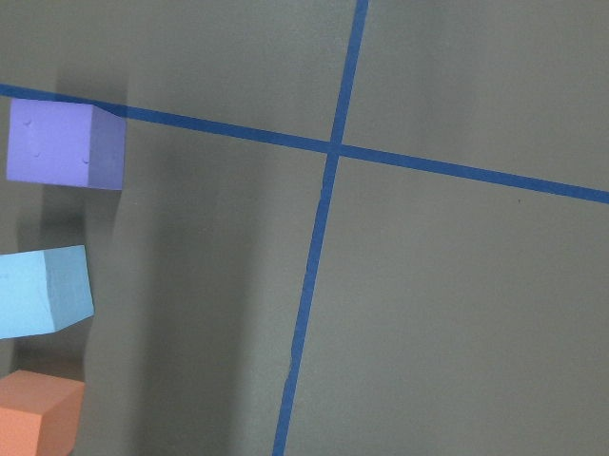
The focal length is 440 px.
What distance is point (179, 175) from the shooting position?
0.379 m

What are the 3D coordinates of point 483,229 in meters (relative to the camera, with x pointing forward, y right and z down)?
(0.380, 0.155, 0.003)

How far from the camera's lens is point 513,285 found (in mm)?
382

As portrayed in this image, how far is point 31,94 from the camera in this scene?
377 millimetres

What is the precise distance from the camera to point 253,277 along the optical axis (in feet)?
1.255

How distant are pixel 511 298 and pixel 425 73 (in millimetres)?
209

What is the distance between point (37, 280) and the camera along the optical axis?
1.060 feet

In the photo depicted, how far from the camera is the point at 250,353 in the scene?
15.15 inches

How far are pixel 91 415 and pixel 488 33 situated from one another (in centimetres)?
47.9

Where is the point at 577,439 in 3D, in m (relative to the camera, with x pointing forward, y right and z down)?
(0.387, 0.241, 0.189)

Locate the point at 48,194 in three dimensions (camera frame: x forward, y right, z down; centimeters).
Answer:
(38.1, -22.3, -2.8)

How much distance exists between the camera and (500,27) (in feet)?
1.224

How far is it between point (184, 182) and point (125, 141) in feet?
0.203

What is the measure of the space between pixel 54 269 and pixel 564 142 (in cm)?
43.0

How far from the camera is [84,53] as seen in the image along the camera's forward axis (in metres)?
0.375

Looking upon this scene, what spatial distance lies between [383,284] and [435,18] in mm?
232

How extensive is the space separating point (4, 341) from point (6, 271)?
0.105 meters

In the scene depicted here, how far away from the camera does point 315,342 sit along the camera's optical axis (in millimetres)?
385
